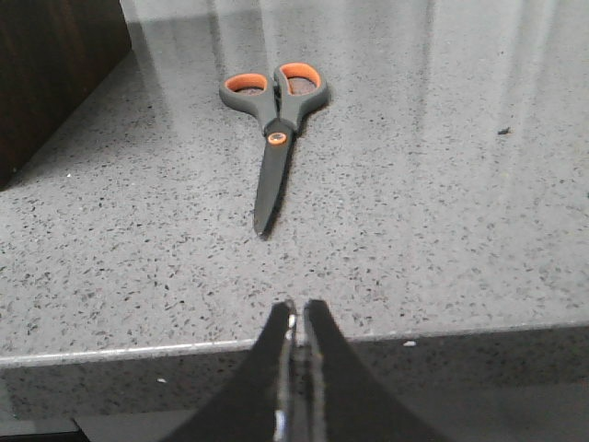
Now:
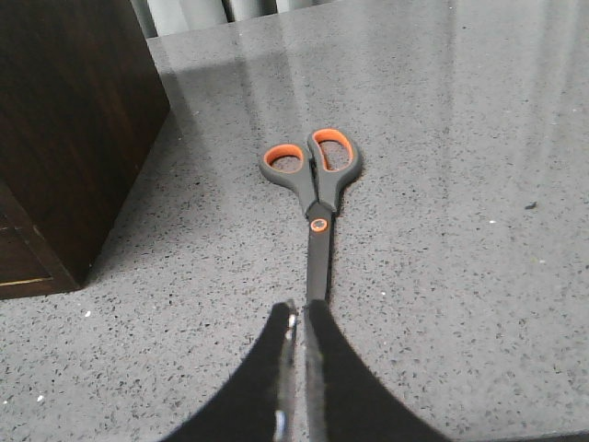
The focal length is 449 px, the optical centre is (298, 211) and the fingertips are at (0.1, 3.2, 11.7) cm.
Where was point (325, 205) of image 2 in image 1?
[286, 123]
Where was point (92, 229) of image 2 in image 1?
[26, 140]
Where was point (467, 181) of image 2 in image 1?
[438, 112]
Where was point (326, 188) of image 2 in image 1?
[288, 108]
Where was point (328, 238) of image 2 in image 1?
[285, 153]
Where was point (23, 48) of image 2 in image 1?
out of view
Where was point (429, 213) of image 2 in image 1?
[397, 136]
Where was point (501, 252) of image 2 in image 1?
[470, 168]
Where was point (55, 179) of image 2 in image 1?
out of view
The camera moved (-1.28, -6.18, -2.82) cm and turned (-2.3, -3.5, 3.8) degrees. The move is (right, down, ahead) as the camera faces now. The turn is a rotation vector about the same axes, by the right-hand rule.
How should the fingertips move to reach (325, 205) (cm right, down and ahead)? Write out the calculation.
In image 1: (286, 123)
Lens distortion: small
Corrected for the turn = (286, 123) rotated by (2.3, 3.5, -3.8) degrees = (307, 104)
Parallax in y = 104 − 205 = -101 px
Pixels from centre = 104 − 211 = -107 px
Depth = (focal length × move down − pixels from centre × move ahead) / parallax = (449 × (-6.18) − (-107) × (-2.82)) / (-101) = (-2774.82 − 301.74) / (-101) = -3076.56 / (-101) = 30.5 cm
Right of the camera = (x − centre x) × depth / focal length = (325 − 298) × 30.5 / 449 = 1.8 cm
Down from the camera = (y − centre y) × depth / focal length = (205 − 211) × 30.5 / 449 = -0.4 cm
Offset = (right, down, depth) − fingertips = (1.8, -0.4, 30.5) − (0.1, 3.2, 11.7) = (1.7, -3.6, 18.8) cm
Between the fingers? no
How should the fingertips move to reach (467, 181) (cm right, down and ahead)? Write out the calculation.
In image 1: (438, 112)
Lens distortion: small
Corrected for the turn = (438, 112) rotated by (2.3, 3.5, -3.8) degrees = (463, 80)
Parallax in y = 80 − 181 = -101 px
Pixels from centre = 80 − 211 = -131 px
Depth = (focal length × move down − pixels from centre × move ahead) / parallax = (449 × (-6.18) − (-131) × (-2.82)) / (-101) = (-2774.82 − 369.42) / (-101) = -3144.24 / (-101) = 31.1 cm
Right of the camera = (x − centre x) × depth / focal length = (467 − 298) × 31.1 / 449 = 11.7 cm
Down from the camera = (y − centre y) × depth / focal length = (181 − 211) × 31.1 / 449 = -2.1 cm
Offset = (right, down, depth) − fingertips = (11.7, -2.1, 31.1) − (0.1, 3.2, 11.7) = (11.6, -5.3, 19.4) cm
Between the fingers? no
